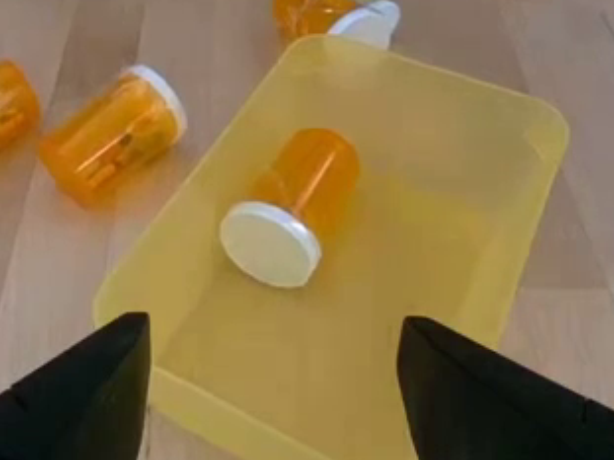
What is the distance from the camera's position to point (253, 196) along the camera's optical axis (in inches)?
11.13

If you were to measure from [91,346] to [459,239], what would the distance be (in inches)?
10.31

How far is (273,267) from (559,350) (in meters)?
0.130

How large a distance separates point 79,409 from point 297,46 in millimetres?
259

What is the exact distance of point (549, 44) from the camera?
0.432 m

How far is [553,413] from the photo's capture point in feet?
0.241

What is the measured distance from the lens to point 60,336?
27.4 centimetres

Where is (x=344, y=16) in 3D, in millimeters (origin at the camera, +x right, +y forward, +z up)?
(20, 372, 121)

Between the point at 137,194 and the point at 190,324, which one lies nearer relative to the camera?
the point at 190,324

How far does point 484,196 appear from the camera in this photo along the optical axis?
12.95 inches

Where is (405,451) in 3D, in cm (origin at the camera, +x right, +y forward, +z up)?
(3.8, 25.9, -8.8)

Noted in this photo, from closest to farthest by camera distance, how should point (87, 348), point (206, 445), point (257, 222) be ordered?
1. point (87, 348)
2. point (206, 445)
3. point (257, 222)

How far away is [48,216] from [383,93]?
17.8cm

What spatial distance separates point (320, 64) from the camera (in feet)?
1.027

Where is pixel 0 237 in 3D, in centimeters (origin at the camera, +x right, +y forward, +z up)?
(-15.3, 30.2, -0.4)

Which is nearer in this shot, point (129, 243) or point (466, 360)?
point (466, 360)

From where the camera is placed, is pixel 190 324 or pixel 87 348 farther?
pixel 190 324

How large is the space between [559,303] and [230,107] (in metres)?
0.201

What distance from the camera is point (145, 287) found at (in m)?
0.244

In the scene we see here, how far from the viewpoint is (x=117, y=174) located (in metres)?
0.317

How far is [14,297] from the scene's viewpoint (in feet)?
0.928

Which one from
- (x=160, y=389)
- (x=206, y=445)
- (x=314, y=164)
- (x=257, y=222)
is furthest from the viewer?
(x=314, y=164)

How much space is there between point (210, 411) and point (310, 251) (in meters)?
0.088
